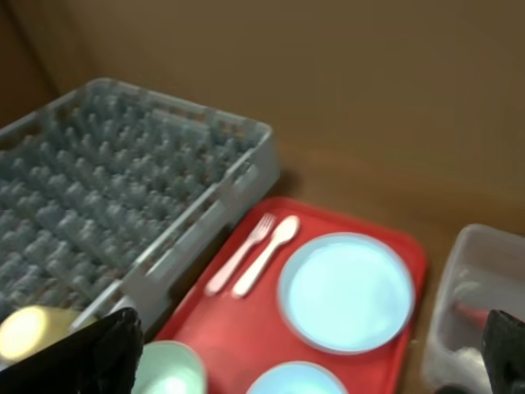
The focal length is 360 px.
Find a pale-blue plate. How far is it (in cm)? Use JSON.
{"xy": [345, 280], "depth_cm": 52.0}
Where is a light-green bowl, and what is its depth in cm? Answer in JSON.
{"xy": [170, 372], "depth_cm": 43.6}
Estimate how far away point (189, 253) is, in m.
0.519
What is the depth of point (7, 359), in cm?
36.5
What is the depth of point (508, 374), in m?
0.083
